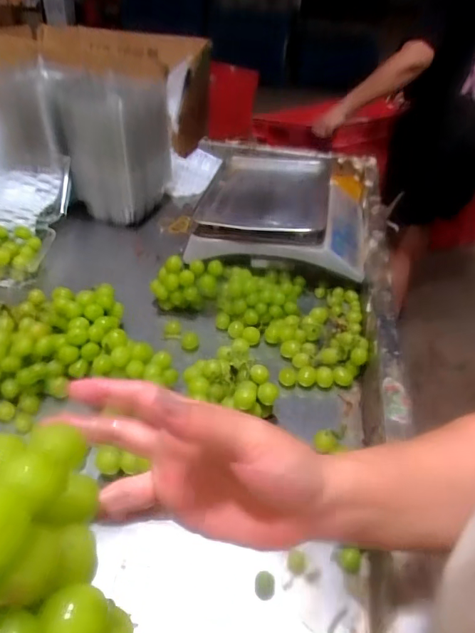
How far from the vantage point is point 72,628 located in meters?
0.17

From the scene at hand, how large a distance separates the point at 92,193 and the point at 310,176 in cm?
43.8

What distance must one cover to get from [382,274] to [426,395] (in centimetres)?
109.4

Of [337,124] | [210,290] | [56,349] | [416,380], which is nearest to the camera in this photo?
[56,349]

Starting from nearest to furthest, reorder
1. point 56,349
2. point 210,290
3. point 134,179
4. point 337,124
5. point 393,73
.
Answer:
1. point 56,349
2. point 210,290
3. point 134,179
4. point 393,73
5. point 337,124

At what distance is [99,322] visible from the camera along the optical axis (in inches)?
24.74

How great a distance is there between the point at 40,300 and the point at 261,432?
21.59 inches

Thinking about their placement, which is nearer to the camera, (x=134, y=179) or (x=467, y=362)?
(x=134, y=179)

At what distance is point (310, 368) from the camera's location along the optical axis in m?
0.66

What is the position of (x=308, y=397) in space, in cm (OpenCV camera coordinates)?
(10.0, 11.5, 65.7)

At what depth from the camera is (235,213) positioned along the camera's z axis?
2.784 feet

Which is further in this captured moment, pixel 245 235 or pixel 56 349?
pixel 245 235

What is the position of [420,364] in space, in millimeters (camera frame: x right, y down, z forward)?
(696, 182, 1762)

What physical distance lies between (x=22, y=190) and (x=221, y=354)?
53.5 cm

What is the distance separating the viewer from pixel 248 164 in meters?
0.97

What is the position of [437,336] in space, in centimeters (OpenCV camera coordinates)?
(79.9, 8.0, 185.0)

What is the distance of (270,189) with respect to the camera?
0.96m

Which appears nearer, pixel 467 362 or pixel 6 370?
pixel 6 370

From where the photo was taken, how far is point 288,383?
657 mm

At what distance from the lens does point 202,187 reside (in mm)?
1155

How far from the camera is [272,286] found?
755 millimetres

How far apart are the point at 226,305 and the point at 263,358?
106mm

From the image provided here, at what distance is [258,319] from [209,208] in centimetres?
24.2
